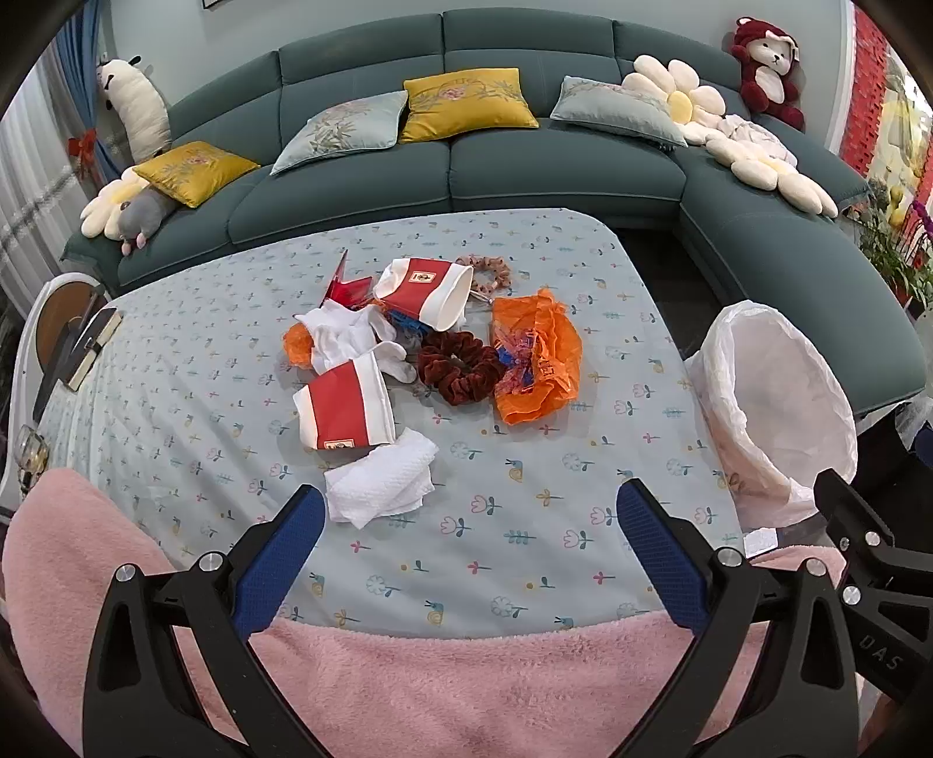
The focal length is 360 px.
**Question:** I need the 3D location of the dark red scrunchie in the camera's coordinate frame (x right, y forward, z up). What is it in centimeters?
**Answer:** (-2.2, 34.8, 2.7)

